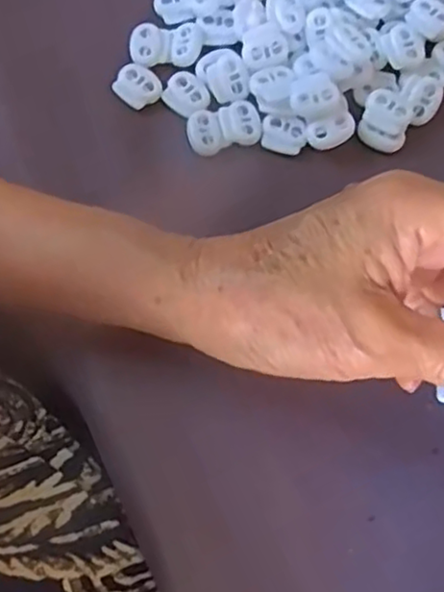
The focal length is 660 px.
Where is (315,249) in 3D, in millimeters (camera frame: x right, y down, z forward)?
(29, -15, 210)

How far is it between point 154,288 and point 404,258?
0.265ft

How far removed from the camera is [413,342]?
0.206m

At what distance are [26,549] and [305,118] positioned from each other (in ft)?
0.719

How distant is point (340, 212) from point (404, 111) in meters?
0.122

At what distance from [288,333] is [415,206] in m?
0.056

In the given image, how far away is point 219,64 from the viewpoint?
0.308 metres

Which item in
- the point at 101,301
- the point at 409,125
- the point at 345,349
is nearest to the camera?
the point at 345,349

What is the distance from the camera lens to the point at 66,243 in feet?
0.751

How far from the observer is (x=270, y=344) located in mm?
210

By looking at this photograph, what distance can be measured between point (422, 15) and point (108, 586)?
29.7 cm

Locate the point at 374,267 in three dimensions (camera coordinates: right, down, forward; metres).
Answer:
(0.048, -0.009, 0.209)

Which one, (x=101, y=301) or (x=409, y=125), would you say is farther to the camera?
(x=409, y=125)

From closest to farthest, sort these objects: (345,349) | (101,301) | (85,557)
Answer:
(345,349) → (101,301) → (85,557)

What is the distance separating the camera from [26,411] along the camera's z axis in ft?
0.999

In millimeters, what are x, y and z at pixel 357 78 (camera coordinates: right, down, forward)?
(63, -102, 312)

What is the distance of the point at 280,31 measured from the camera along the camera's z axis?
0.311 m

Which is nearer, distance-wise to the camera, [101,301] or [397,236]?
[397,236]

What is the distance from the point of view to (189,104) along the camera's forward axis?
311 mm

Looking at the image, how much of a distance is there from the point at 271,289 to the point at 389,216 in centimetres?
4.3

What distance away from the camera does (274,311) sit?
0.679 ft

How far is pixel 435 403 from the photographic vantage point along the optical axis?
0.936ft
